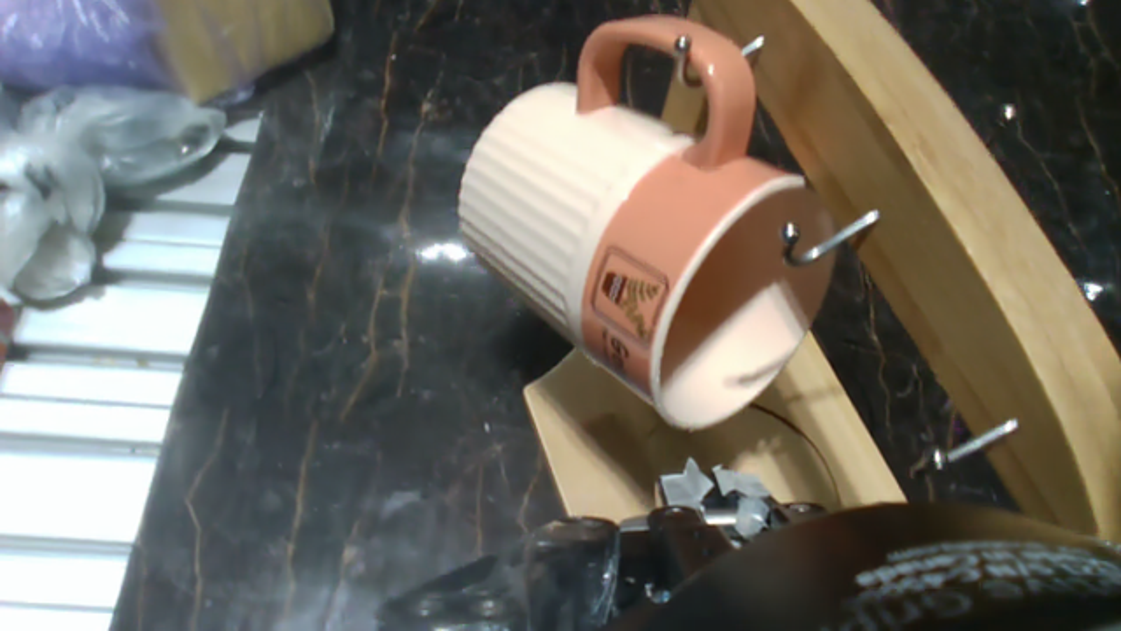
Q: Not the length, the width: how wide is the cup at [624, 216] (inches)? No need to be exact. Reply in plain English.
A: The cup at [624, 216]: about 3 inches.
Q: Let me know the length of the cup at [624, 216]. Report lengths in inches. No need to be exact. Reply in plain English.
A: around 5 inches
